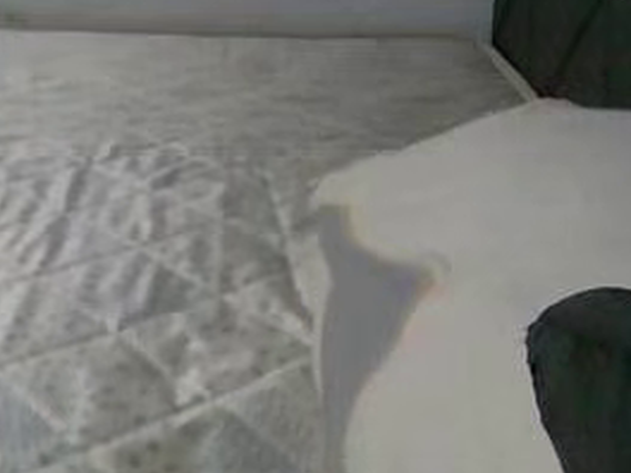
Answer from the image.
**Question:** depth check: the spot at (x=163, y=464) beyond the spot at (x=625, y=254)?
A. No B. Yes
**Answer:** B. Yes

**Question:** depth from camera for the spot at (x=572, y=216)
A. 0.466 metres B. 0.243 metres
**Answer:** A. 0.466 metres

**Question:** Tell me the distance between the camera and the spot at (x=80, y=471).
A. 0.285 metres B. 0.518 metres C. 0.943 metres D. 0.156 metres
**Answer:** B. 0.518 metres

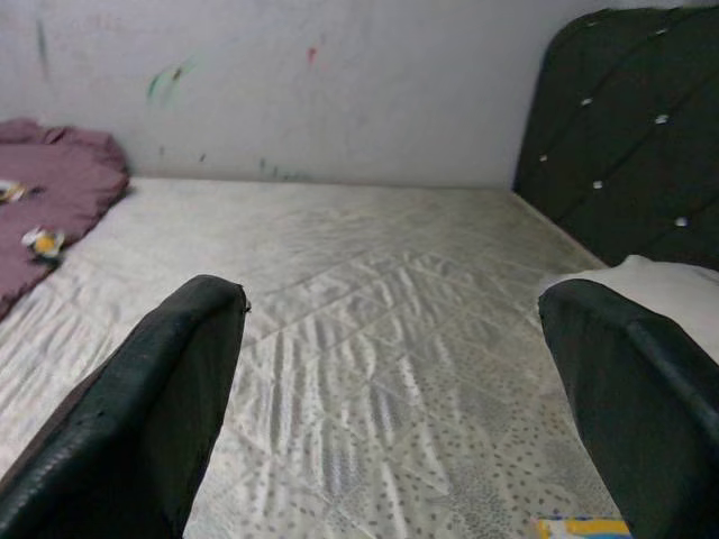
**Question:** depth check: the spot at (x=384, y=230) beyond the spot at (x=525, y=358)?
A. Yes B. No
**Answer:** A. Yes

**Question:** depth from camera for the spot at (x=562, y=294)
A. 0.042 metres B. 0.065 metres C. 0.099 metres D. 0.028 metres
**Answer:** C. 0.099 metres

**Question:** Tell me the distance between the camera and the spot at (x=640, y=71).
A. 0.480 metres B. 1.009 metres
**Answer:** B. 1.009 metres

